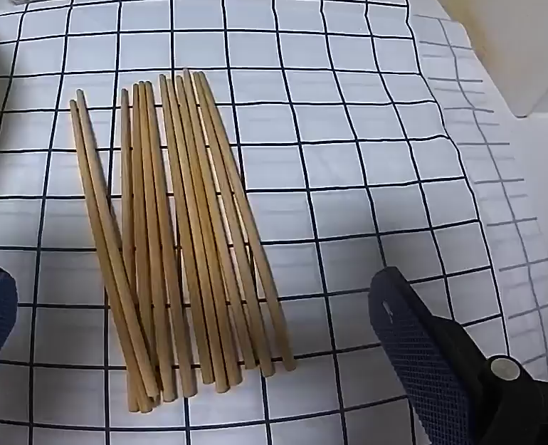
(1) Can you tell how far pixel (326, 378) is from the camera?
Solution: Estimated at 26.6cm.
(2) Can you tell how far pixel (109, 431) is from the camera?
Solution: Estimated at 22.6cm.
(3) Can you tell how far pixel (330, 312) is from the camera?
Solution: Estimated at 28.5cm.
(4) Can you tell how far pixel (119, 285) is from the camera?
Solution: Estimated at 25.5cm.
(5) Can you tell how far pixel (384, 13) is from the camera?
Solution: Estimated at 39.1cm.
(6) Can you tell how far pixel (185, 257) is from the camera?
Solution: Estimated at 27.7cm.
